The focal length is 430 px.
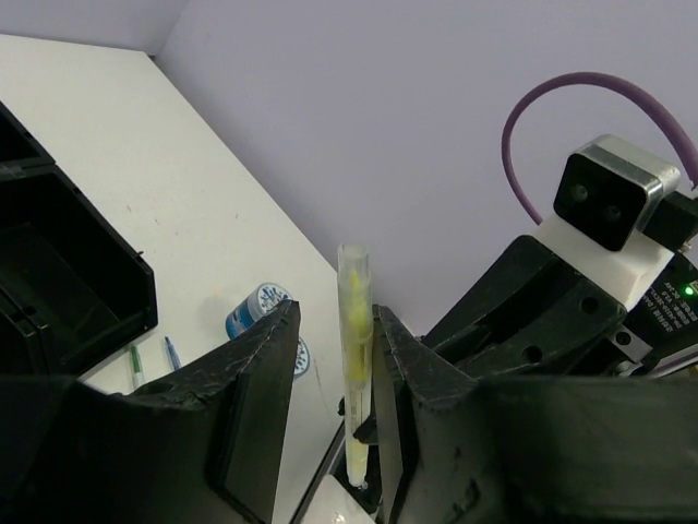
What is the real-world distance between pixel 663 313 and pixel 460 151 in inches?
20.30

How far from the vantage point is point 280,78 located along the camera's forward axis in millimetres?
758

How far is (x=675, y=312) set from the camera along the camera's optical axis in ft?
0.76

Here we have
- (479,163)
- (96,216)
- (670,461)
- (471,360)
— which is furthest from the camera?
(479,163)

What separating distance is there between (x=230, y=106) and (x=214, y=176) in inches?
7.03

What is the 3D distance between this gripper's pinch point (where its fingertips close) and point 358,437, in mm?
54

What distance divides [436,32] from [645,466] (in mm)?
736

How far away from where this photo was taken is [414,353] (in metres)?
0.10

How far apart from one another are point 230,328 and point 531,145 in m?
0.52

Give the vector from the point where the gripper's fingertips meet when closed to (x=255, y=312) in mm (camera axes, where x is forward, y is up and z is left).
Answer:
(362, -39, 105)

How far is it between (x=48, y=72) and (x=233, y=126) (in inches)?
11.97

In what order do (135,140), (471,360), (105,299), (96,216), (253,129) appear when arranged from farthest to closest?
(253,129), (135,140), (105,299), (96,216), (471,360)

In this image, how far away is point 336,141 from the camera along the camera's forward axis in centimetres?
76.5

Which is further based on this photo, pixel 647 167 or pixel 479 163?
pixel 479 163

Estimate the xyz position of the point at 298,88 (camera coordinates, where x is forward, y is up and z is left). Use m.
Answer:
(0.754, 0.312, 0.090)

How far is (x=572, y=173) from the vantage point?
0.20 meters

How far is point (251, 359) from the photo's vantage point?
9.3cm

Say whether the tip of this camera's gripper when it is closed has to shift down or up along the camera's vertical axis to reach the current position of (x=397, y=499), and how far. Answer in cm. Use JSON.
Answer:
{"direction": "down", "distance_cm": 2.4}

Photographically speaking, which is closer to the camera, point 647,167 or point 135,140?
point 647,167

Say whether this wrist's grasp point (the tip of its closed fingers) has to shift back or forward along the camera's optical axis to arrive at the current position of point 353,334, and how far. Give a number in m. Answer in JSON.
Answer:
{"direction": "back", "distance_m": 0.019}

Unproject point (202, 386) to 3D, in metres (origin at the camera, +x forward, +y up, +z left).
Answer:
(0.075, -0.021, 0.026)

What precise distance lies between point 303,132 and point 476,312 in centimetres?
65.4

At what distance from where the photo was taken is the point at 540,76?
0.63 meters

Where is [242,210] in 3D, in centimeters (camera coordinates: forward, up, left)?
(71.5, 9.3, 17.8)

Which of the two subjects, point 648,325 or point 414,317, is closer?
point 648,325

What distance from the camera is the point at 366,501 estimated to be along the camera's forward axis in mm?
521

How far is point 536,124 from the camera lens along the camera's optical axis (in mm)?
652
